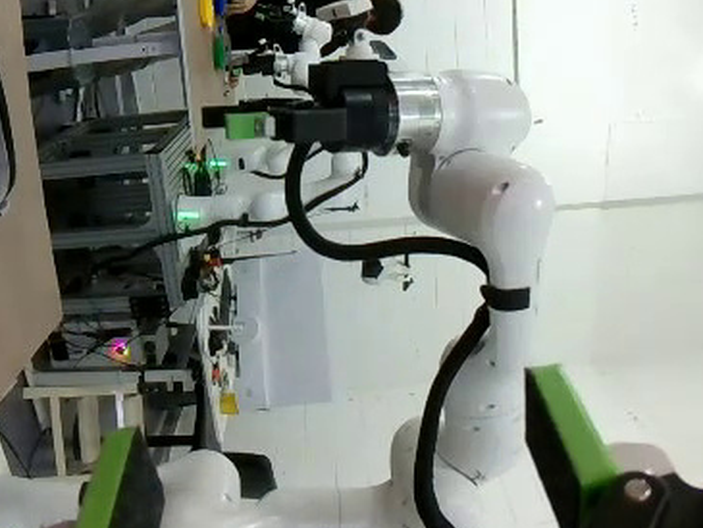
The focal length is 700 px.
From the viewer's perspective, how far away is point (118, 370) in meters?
2.395

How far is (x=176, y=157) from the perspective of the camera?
2564 millimetres

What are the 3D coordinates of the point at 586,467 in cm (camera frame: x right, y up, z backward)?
(3.8, -3.3, -10.7)

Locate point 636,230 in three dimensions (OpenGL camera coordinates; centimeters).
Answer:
(177.2, 18.8, -409.8)

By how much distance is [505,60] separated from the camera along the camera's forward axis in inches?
147.92

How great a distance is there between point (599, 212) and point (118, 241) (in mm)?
2887

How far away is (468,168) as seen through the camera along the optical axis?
70.2 cm

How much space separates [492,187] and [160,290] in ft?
6.610

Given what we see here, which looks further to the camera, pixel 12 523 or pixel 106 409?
pixel 106 409

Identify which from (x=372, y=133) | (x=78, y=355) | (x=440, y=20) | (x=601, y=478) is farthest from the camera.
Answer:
(x=440, y=20)

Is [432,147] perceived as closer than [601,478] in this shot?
No

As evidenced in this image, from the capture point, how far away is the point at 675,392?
155.91 inches

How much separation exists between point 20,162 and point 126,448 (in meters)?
0.834

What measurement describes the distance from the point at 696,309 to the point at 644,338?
1.345ft

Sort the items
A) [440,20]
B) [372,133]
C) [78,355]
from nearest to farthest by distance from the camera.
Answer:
[372,133] < [78,355] < [440,20]

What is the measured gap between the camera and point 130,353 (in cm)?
243.4

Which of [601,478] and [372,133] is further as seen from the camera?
[372,133]

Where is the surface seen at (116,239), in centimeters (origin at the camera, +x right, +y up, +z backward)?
(-82.4, 7.9, -235.9)

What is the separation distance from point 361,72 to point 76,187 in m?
2.085

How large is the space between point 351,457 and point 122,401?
146.9 cm

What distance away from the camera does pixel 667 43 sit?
370.0cm

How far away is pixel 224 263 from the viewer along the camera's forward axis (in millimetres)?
2607

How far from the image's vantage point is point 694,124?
3.873 meters
